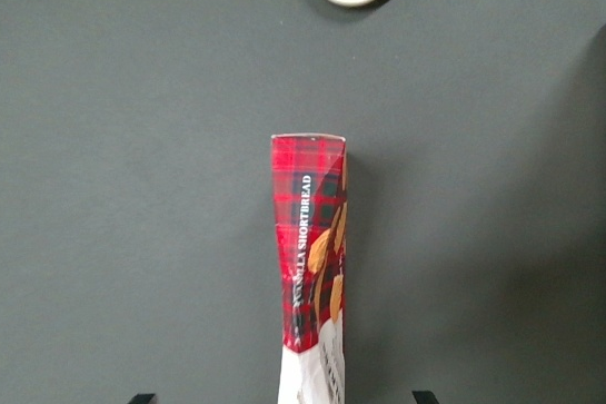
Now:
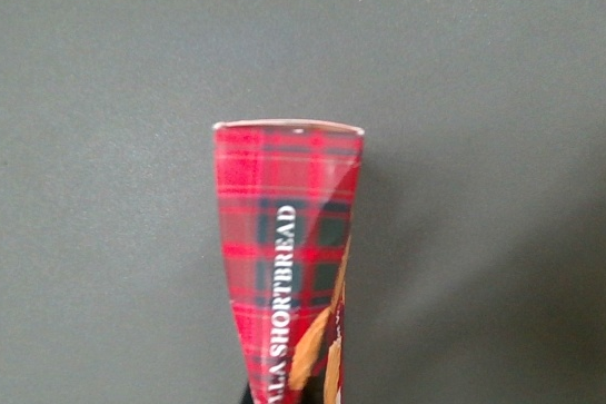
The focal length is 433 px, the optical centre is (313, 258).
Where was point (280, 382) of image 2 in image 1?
[303, 262]
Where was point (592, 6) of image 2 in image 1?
[502, 60]
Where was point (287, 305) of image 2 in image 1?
[306, 224]
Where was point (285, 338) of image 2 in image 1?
[305, 240]
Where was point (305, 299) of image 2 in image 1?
[315, 222]
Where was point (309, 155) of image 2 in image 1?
[318, 150]
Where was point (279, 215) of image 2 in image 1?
[303, 180]
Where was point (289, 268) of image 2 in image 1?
[307, 206]
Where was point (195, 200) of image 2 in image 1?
[248, 186]
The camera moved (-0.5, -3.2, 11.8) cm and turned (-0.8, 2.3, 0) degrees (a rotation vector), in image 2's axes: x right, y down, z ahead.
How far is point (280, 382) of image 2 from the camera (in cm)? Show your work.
Match in image 1: (303, 262)
Lens distortion: small
Corrected for the turn = (303, 262) rotated by (0.8, -2.3, 0) degrees = (286, 256)
Disparity in y = 256 - 382 = -126 px
Pixels from centre = 256 - 258 = -2 px
Depth = (focal length · move down - pixels from centre · move ahead) / disparity = (433 · (-3.2) - (-2) · 11.8) / (-126) = (-1385.6 - (-23.6)) / (-126) = -1362 / (-126) = 10.8 cm
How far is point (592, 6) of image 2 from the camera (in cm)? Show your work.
Match in image 1: (502, 60)
Lens distortion: small
Corrected for the turn = (502, 60) rotated by (0.8, -2.3, 0) degrees = (483, 56)
Disparity in x = 483 - 592 = -109 px
Pixels from centre = 483 - 313 = 170 px
Depth = (focal length · move right - pixels from centre · move ahead) / disparity = (433 · (-0.5) - 170 · 11.8) / (-109) = (-216.5 - 2006) / (-109) = -2222.5 / (-109) = 20.4 cm
